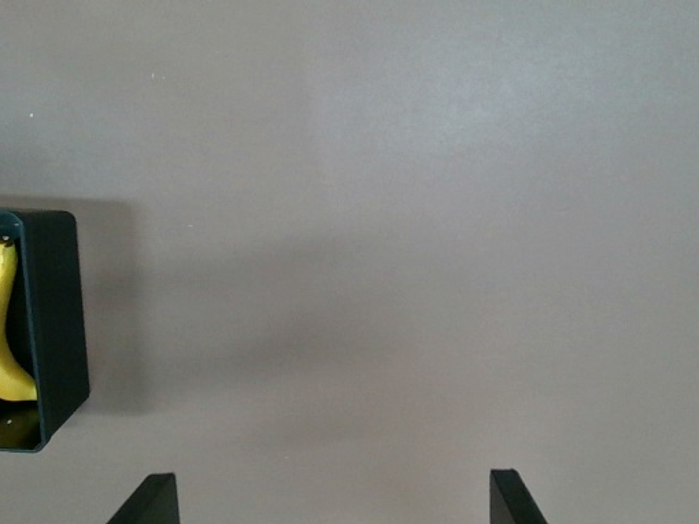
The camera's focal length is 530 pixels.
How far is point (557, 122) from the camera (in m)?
0.53
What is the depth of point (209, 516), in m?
0.65
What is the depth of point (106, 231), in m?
0.57
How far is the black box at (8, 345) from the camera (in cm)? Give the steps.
True size ≈ 24.3 cm
Endpoints: (8, 210), (8, 449)
Size in the image = 449 − 210 = 239 px
Depth = focal length × true size ÷ size in the image = 530 × 24.3 ÷ 239 = 53.9 cm
